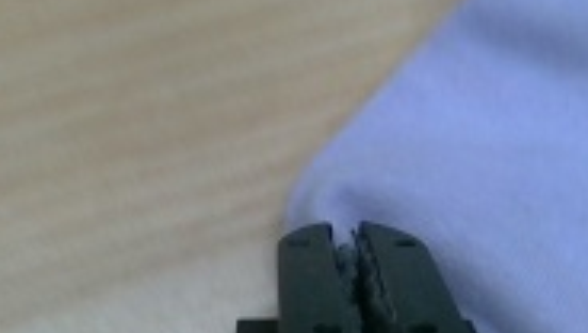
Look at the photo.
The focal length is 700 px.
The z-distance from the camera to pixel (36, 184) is 12.4 cm.
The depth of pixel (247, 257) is 12.1 cm.
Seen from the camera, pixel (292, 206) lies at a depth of 12.2 cm.
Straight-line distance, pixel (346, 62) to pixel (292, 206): 3.5 cm.
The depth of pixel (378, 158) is 11.4 cm.
